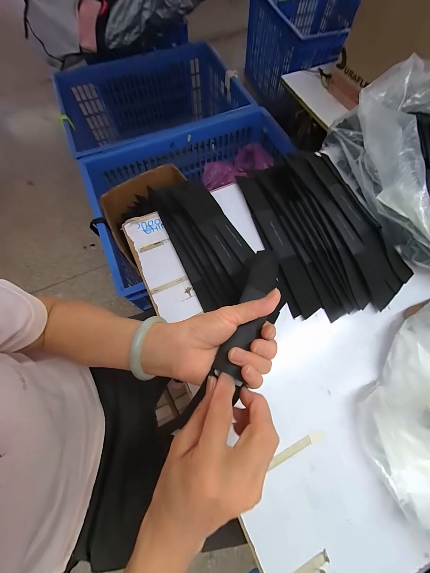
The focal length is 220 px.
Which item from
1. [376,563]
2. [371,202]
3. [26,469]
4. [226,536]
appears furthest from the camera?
[371,202]

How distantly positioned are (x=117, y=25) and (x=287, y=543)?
1738 mm

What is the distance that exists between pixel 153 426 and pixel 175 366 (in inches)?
10.80

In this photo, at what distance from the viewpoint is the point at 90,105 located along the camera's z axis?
1.187 meters

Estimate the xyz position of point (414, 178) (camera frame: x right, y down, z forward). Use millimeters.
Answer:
(320, -173, 360)

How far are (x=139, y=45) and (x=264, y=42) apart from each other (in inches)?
38.38

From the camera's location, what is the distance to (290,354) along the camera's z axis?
0.349 metres

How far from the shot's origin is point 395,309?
1.208ft

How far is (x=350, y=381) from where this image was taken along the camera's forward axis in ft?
1.078

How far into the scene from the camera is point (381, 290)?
14.54 inches

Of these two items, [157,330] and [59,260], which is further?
[59,260]

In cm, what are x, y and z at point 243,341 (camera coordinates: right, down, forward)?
(3.0, 5.7, 23.4)

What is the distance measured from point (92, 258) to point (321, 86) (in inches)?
50.20

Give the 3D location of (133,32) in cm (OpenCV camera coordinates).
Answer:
(-36.5, -113.7, 100.3)

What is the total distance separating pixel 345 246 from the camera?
0.378m

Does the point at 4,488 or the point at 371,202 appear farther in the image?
the point at 371,202

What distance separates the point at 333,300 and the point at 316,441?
20.8cm

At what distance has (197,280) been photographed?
384mm

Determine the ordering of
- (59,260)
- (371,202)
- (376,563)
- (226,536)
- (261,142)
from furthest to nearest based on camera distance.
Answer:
(59,260) > (261,142) > (371,202) > (226,536) > (376,563)

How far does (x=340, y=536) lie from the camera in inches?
10.53

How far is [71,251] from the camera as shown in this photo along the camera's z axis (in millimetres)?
1283

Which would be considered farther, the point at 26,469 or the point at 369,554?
the point at 369,554

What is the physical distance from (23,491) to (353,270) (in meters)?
0.486
